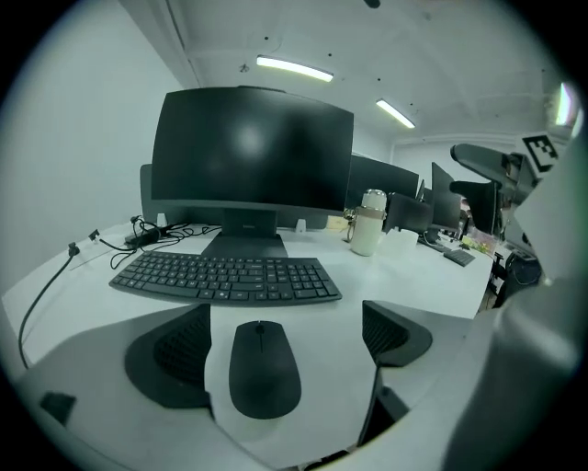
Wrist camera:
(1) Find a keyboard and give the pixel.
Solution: (226, 277)
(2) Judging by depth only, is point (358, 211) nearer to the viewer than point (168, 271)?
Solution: Nope.
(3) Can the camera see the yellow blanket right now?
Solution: Nope.
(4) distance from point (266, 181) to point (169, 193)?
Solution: Approx. 0.249 m.
